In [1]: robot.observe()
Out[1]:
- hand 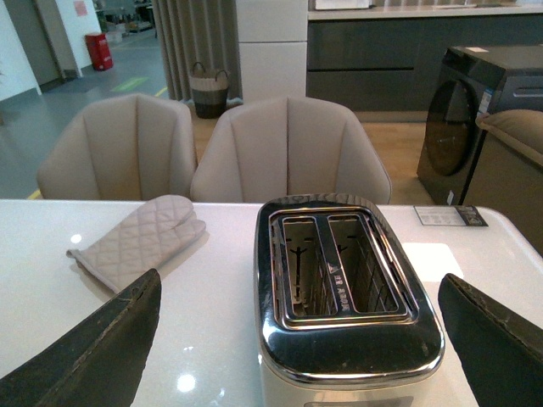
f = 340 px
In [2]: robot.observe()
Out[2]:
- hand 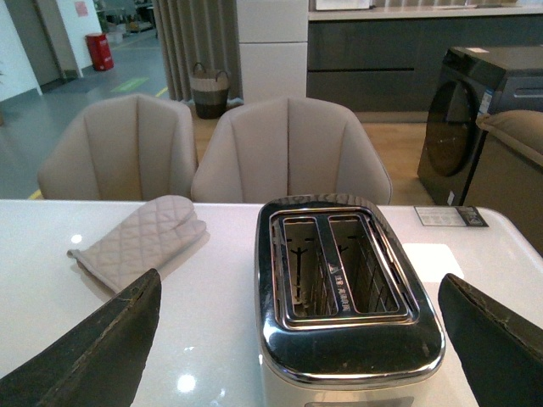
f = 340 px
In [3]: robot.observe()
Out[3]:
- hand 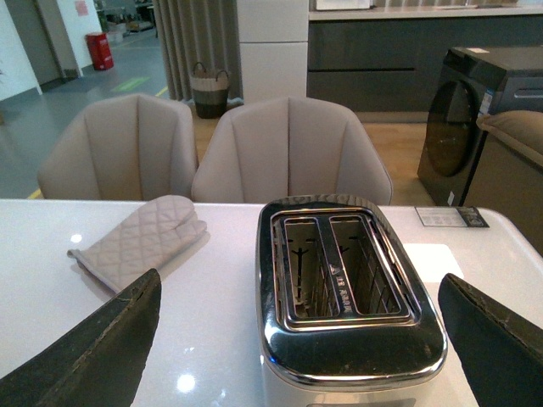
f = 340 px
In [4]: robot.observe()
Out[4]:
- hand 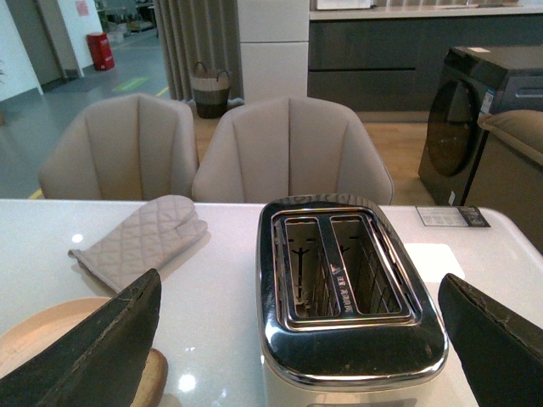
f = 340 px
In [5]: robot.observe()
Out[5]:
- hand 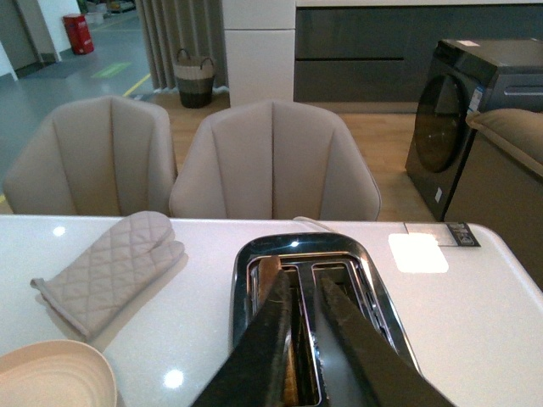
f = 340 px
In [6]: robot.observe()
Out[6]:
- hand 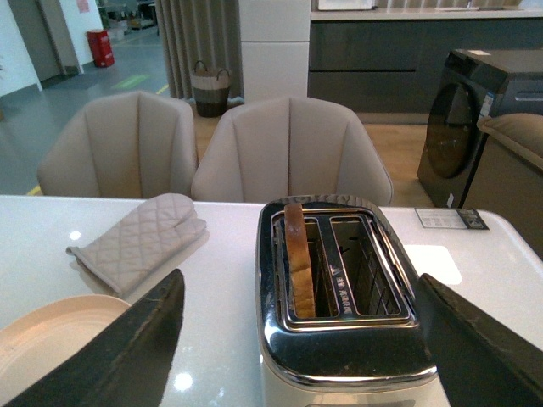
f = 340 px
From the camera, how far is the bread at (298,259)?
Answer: Approx. 314 mm
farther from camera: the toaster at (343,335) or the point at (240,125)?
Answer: The point at (240,125)
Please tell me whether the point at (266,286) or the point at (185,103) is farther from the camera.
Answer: The point at (185,103)
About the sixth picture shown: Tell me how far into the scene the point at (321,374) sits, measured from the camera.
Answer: Approx. 244 mm
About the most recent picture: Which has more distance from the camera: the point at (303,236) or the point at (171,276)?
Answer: The point at (303,236)
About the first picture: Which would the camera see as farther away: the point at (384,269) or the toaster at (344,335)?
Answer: The point at (384,269)
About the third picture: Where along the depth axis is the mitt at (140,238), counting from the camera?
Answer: Approx. 635 mm
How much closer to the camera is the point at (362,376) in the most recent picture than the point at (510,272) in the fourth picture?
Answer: 347 mm
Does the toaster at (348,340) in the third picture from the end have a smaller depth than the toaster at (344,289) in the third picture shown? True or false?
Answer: True
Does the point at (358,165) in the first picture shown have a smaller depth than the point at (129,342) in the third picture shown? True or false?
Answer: False
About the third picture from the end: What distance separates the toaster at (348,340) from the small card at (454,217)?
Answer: Approx. 573 mm
